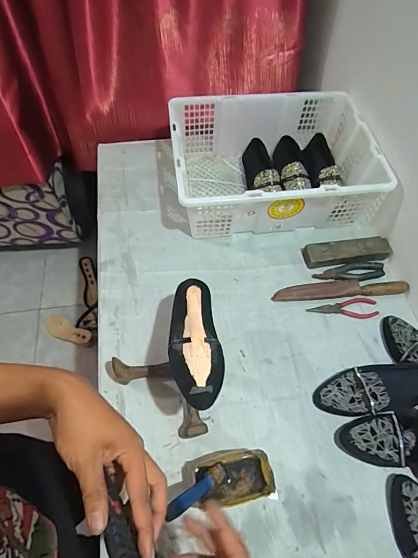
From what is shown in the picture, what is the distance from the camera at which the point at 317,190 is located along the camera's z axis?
0.730 metres

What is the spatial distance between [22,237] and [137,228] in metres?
0.875

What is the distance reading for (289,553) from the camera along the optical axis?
0.551 metres

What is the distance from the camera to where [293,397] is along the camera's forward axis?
0.673 metres

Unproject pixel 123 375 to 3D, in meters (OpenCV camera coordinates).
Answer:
(-0.154, 0.174, 0.634)

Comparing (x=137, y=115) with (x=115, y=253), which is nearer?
(x=115, y=253)

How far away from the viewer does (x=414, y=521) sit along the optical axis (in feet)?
1.796

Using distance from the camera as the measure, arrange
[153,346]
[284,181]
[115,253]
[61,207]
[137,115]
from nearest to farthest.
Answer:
[153,346], [115,253], [284,181], [137,115], [61,207]

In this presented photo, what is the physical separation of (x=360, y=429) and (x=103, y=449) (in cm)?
46.6

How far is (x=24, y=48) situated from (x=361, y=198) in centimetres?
102.2

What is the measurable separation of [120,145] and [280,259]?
0.575 metres

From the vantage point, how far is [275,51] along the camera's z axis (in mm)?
980

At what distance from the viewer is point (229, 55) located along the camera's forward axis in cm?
98.4

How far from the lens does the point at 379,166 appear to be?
2.592 feet

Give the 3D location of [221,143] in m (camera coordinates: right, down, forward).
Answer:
(0.036, -0.383, 0.988)

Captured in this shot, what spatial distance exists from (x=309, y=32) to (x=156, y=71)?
1.416ft

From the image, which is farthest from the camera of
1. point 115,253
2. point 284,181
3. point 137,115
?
point 137,115

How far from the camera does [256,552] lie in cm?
55.3

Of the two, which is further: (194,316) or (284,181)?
(284,181)

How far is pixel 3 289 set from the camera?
1624mm

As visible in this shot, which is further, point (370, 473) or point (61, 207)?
point (61, 207)

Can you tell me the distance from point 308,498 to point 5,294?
1.525 meters

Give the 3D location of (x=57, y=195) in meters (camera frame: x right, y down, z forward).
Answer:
(-0.562, -0.307, 1.294)
